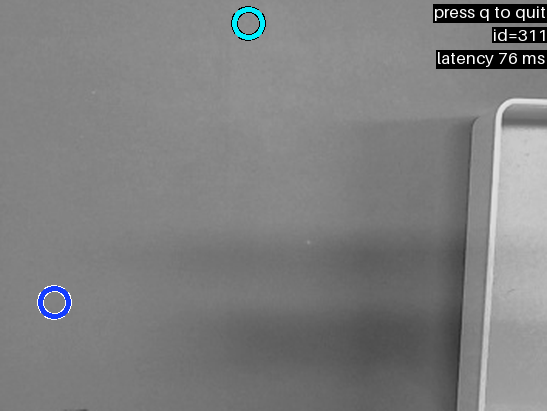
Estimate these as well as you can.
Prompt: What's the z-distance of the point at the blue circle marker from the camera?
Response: Around 581 millimetres.

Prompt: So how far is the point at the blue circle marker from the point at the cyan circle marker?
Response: Around 318 millimetres.

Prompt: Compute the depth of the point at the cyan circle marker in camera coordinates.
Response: Around 542 millimetres.

